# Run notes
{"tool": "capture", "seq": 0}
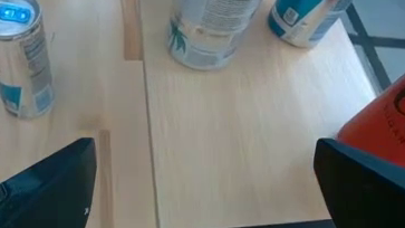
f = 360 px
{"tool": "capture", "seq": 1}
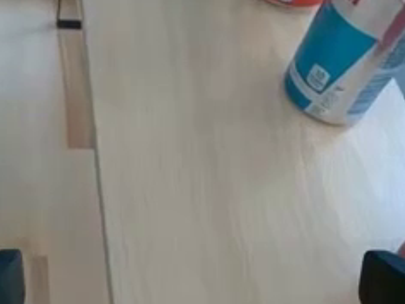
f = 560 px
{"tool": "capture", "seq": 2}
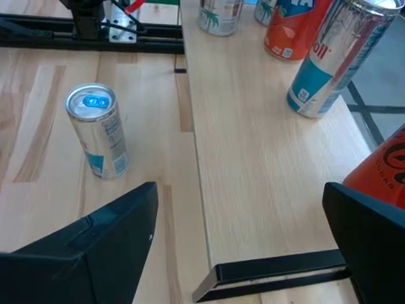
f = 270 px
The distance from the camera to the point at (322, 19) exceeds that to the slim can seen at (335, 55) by 6.9 cm.
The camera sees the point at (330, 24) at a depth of 23.5 cm.
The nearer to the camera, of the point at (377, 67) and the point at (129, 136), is the point at (129, 136).
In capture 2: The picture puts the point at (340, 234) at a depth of 9.2 cm.
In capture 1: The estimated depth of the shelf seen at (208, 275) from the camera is 25.2 cm.
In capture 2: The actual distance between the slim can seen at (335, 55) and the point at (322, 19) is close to 9.8 cm.
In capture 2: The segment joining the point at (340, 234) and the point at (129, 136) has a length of 39.2 cm.
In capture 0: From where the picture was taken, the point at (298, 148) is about 26.9 cm away.
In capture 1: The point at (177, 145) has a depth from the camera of 29.4 cm.
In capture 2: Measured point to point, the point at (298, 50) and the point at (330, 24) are 11.4 cm apart.
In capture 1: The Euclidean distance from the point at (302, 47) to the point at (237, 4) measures 8.0 cm.
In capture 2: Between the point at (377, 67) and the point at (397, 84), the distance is 21.7 cm.
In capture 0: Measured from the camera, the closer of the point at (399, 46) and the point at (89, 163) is the point at (89, 163).
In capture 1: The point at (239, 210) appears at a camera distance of 27.8 cm.
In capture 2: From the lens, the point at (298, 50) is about 34.6 cm away.
